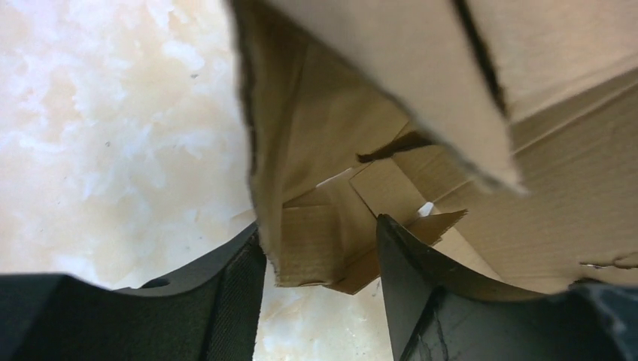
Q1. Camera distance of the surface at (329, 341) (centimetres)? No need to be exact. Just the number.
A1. 19

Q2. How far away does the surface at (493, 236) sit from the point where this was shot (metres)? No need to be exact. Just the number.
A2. 0.20

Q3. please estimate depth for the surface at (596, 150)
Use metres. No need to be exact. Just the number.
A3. 0.12

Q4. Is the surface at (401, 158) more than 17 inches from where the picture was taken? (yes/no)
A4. no

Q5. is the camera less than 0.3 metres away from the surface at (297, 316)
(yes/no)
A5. yes

